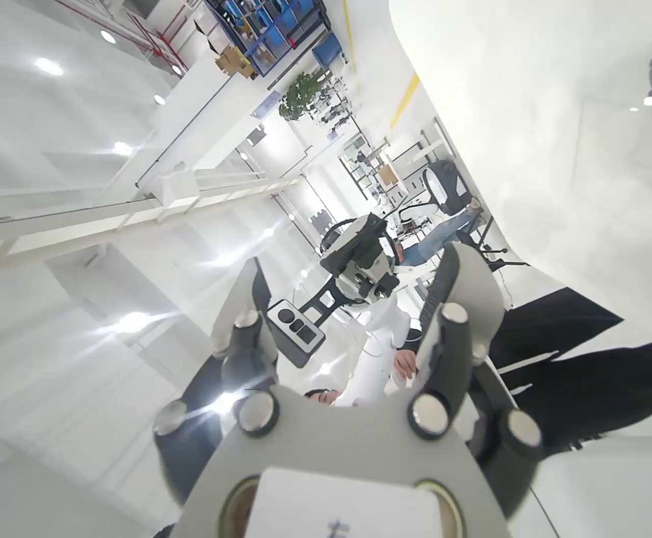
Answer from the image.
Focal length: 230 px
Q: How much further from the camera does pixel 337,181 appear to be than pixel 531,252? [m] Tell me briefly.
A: Roughly 6.61 meters farther from the camera.
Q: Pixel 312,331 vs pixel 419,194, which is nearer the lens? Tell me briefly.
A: Pixel 312,331 sits closer.
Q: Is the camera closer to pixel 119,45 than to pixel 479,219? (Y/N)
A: N
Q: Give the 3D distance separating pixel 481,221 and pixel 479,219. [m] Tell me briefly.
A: The distance is about 0.04 meters.
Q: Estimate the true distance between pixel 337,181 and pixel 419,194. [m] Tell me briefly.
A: roughly 4.16 meters
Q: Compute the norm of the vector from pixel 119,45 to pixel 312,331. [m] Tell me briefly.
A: I get 7.96 meters.
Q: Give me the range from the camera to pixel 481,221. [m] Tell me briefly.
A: Depth: 2.82 meters.
